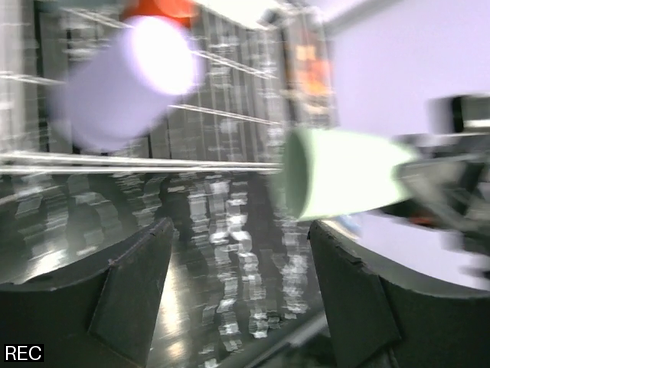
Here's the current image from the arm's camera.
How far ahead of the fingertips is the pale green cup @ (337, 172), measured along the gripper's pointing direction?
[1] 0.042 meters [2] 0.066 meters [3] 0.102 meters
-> 2
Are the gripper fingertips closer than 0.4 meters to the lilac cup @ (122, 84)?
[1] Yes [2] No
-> 1
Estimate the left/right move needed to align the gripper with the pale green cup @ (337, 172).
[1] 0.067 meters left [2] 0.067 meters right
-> 2
